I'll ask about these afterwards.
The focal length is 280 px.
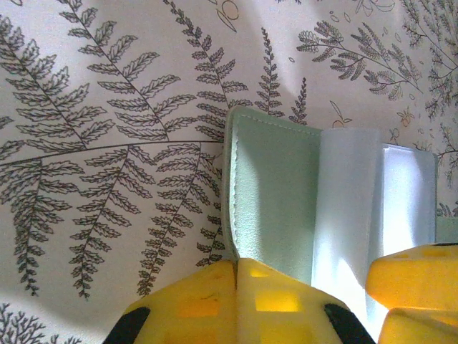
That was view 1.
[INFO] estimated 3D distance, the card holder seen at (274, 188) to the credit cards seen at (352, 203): 3.2 cm
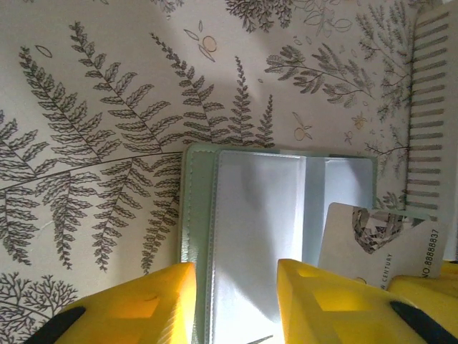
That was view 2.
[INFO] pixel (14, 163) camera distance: 9.2 cm
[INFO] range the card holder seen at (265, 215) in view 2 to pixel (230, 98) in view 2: 6.1 cm
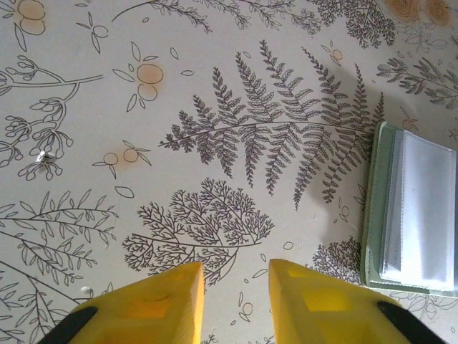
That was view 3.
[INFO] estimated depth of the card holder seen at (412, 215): 17.6 cm
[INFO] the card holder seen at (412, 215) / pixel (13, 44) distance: 23.4 cm
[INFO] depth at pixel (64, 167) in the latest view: 12.3 cm
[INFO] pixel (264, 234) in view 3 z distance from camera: 15.1 cm
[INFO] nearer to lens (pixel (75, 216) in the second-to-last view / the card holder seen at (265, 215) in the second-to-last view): pixel (75, 216) in the second-to-last view
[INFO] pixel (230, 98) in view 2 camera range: 13.9 cm
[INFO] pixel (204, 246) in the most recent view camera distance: 14.0 cm
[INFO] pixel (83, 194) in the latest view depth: 12.4 cm
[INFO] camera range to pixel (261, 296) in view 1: 7.1 cm
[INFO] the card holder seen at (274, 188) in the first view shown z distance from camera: 11.1 cm
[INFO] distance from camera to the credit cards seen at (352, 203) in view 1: 11.2 cm
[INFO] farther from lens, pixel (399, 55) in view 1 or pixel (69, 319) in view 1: pixel (399, 55) in view 1
